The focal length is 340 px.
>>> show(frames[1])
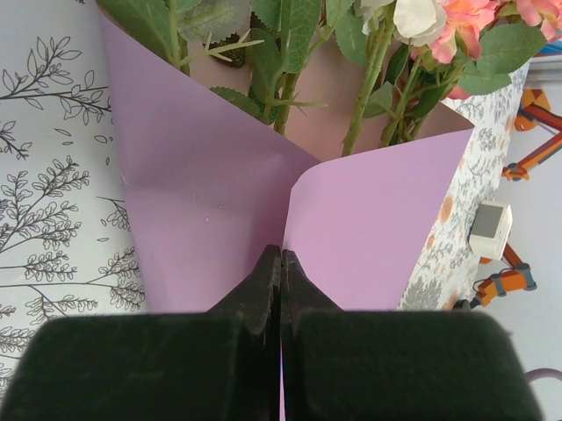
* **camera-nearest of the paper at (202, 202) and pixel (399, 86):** the paper at (202, 202)
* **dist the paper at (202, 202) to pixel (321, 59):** 12.6 cm
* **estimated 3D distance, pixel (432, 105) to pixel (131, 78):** 22.9 cm
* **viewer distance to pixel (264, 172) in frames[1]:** 15.1 cm
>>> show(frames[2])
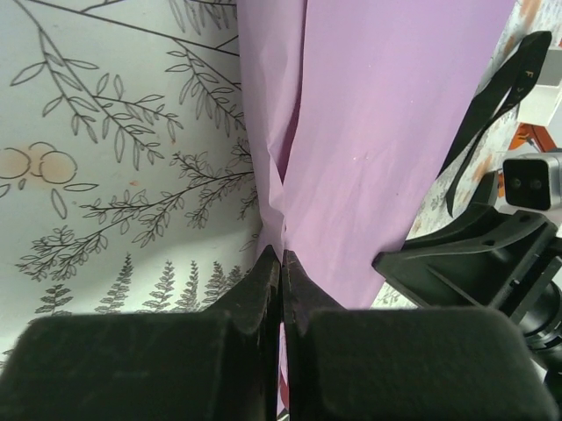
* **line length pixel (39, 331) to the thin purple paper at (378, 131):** 17.7 cm
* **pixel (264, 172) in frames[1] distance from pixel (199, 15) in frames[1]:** 6.9 cm
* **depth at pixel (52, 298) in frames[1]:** 14.6 cm
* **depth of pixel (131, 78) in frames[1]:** 13.4 cm
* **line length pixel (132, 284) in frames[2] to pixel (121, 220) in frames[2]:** 2.7 cm
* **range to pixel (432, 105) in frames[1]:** 27.1 cm
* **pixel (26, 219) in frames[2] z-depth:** 9.1 cm
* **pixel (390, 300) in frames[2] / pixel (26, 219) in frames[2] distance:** 38.3 cm
